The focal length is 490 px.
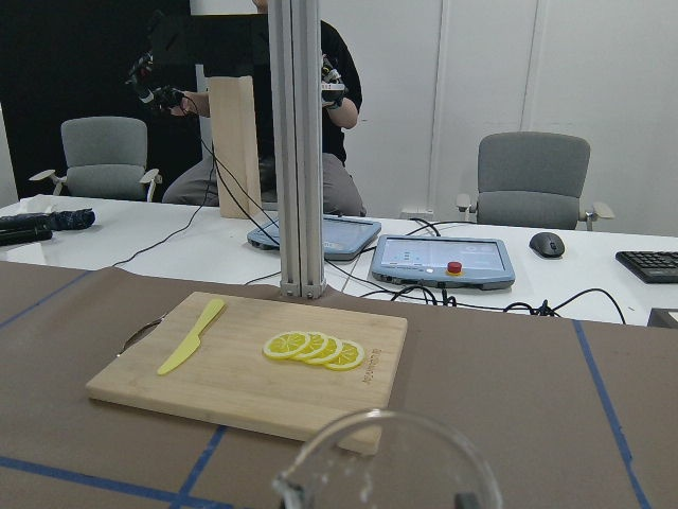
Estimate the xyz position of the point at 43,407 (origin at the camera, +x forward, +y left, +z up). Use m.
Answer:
(0.541, 0.328, -0.172)

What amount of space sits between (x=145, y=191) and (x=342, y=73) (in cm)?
141.8

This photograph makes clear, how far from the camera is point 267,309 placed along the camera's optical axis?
2.302 ft

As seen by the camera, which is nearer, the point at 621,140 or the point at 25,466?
the point at 25,466

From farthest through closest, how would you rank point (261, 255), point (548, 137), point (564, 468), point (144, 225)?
point (548, 137)
point (144, 225)
point (261, 255)
point (564, 468)

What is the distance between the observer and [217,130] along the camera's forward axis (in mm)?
1365

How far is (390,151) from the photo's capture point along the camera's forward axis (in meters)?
2.60

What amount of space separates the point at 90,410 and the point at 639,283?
3.425 ft

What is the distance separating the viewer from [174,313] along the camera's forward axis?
2.278ft

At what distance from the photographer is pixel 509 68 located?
232.8 centimetres

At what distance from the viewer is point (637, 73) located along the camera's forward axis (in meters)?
2.23

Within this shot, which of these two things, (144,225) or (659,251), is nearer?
(659,251)

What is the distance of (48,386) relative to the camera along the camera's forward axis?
1.882 feet

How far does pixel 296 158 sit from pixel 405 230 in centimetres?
67.9

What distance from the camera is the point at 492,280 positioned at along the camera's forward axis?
996 mm

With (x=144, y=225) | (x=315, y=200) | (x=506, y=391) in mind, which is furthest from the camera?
(x=144, y=225)

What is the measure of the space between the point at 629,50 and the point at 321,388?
7.795 feet

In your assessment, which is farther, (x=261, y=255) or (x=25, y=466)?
(x=261, y=255)

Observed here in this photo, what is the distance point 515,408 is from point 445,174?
7.092 feet

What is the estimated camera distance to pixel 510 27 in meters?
2.26

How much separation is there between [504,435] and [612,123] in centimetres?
229.2

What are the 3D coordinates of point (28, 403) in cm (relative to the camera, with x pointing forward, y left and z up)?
(54.7, 35.0, -16.9)

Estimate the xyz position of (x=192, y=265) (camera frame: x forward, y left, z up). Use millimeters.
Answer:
(1144, 345, -30)
